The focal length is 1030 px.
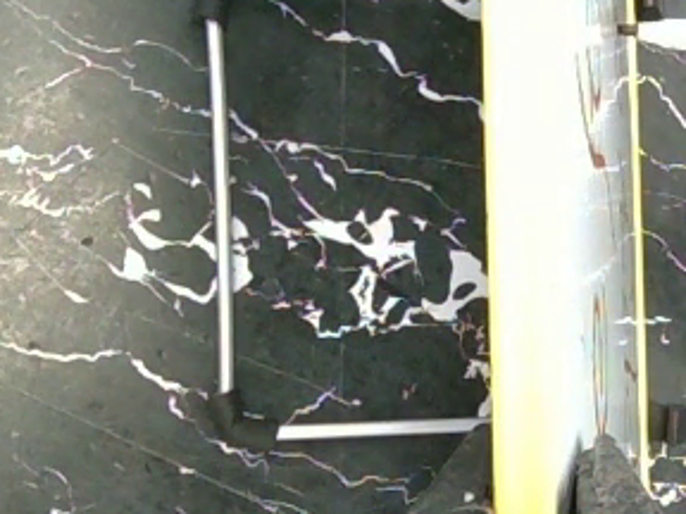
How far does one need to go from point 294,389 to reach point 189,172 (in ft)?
0.25

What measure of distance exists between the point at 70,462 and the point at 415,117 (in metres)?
0.16

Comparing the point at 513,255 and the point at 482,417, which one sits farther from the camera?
the point at 482,417

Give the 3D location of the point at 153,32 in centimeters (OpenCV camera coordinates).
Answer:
(-5.7, -7.1, 35.1)

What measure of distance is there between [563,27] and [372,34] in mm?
271

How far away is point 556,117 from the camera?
0.11 meters

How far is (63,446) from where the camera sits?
328 mm

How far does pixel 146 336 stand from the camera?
0.34m

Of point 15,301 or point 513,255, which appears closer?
point 513,255

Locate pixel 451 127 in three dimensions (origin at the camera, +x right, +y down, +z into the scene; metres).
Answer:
(0.040, -0.047, 0.376)

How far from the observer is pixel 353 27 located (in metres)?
0.37

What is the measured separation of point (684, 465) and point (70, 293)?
23.2 cm

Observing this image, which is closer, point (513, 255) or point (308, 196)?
point (513, 255)

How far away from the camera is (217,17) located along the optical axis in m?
0.36

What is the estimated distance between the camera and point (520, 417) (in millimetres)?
102

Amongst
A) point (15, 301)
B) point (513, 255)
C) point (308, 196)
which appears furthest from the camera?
point (308, 196)

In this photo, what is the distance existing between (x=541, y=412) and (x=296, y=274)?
10.02 inches

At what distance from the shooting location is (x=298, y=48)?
0.36 metres

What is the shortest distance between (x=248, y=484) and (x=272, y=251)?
0.251ft

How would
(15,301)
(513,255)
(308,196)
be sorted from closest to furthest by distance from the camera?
(513,255) < (15,301) < (308,196)

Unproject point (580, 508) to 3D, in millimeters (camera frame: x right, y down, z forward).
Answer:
(24, 26, 103)

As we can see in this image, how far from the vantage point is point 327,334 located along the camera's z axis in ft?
1.16

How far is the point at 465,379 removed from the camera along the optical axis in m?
0.37
